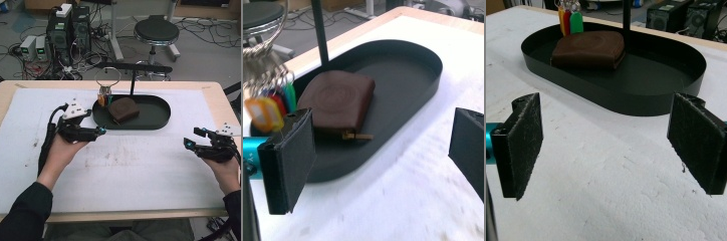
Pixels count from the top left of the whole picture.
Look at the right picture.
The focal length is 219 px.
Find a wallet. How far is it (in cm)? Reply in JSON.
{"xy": [588, 49], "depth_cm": 32.5}
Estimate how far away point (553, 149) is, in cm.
22.2
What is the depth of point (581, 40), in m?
0.35
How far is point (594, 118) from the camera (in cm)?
25.1
